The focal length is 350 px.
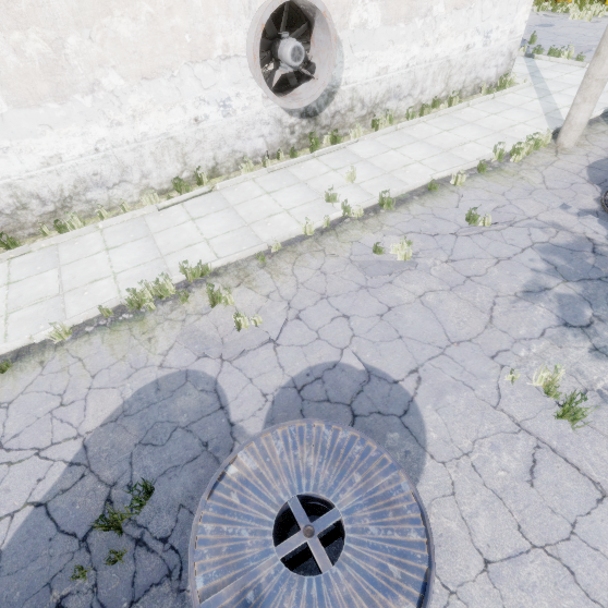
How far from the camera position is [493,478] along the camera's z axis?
394 cm

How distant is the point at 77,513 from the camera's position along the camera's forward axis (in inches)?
157

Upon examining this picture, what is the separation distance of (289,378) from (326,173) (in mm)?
6376

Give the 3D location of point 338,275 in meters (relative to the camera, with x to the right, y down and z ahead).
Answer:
(0.65, -0.53, 6.60)

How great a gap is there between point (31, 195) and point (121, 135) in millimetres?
2437

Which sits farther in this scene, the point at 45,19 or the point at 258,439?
the point at 45,19

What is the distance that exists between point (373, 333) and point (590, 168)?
7507 millimetres

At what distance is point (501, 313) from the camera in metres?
5.65

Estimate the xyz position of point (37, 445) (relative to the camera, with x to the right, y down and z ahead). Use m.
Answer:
(-3.63, 1.93, 4.64)

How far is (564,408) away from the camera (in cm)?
413

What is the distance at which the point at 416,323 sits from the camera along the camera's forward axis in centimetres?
564

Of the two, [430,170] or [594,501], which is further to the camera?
[430,170]

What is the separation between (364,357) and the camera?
17.2 feet

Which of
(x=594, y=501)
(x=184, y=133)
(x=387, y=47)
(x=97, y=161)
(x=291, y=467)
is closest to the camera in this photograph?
(x=291, y=467)

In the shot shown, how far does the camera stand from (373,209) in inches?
318

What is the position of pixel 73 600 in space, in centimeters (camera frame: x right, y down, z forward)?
(-236, 304, 342)

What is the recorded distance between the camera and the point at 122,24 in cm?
709

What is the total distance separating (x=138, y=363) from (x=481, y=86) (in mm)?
14294

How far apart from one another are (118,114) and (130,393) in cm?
637

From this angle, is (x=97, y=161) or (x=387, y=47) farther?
(x=387, y=47)

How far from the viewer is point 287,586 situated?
8.86ft

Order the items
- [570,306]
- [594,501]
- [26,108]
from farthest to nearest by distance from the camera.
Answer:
[26,108], [570,306], [594,501]

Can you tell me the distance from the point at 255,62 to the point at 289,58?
34.2 inches
